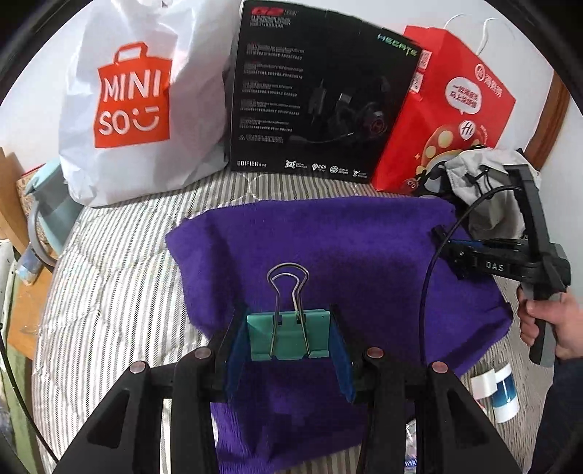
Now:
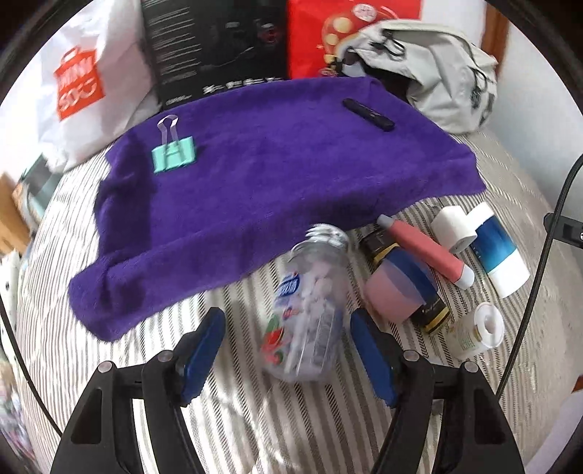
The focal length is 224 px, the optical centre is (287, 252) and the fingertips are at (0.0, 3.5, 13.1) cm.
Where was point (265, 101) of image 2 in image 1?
[363, 217]
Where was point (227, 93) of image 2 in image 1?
[329, 198]
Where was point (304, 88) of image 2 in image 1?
[397, 209]
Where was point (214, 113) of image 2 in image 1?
[311, 223]
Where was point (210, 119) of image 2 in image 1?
[306, 232]
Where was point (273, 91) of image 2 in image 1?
[373, 207]
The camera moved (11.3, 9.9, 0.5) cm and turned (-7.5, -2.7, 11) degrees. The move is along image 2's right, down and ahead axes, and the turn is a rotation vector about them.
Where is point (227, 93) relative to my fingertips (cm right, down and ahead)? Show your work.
Same point in image 1: (329, 198)
Lens distortion: too large to triangulate
Estimated depth ≈ 20.9 cm
Right of the camera ≈ -7.1 cm
Down from the camera ≈ -18.8 cm
Offset = (right, down, depth) - fingertips = (-7.1, -18.8, 20.9) - (0.0, 3.5, 13.1) = (-7.1, -22.3, 7.8) cm
Between the fingers? no
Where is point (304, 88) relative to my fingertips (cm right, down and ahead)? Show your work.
Same point in image 1: (397, 209)
Lens distortion: too large to triangulate
Estimated depth ≈ 23.3 cm
Right of the camera ≈ 2.1 cm
Down from the camera ≈ -21.3 cm
Offset = (right, down, depth) - fingertips = (2.1, -21.3, 23.3) - (0.0, 3.5, 13.1) = (2.1, -24.8, 10.2) cm
Between the fingers? no
